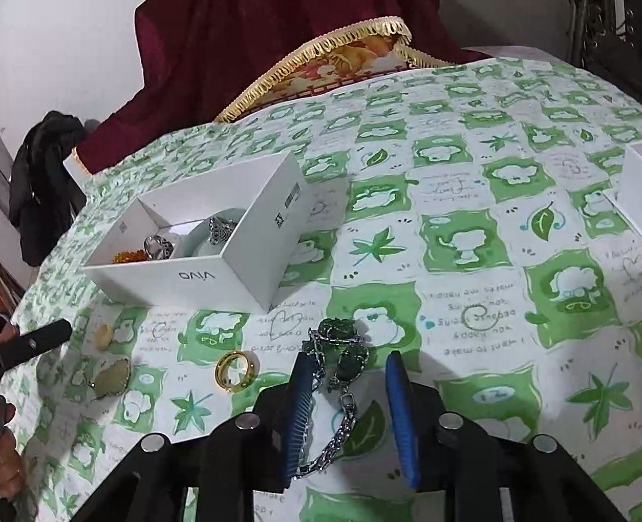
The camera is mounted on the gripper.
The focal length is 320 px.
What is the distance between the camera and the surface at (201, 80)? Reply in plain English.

Along the camera's viewing axis, the surface at (201, 80) is 0.423 m out.

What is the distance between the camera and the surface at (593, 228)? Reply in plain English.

Along the camera's viewing axis, the surface at (593, 228) is 0.120 m out.

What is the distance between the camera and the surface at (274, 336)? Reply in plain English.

Along the camera's viewing axis, the surface at (274, 336) is 0.153 m out.

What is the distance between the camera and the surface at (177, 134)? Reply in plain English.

Along the camera's viewing axis, the surface at (177, 134) is 0.481 m out.

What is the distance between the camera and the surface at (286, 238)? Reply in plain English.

Along the camera's viewing axis, the surface at (286, 238) is 0.186 m out.

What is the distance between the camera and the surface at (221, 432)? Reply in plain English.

Along the camera's viewing axis, the surface at (221, 432) is 0.068 m out.

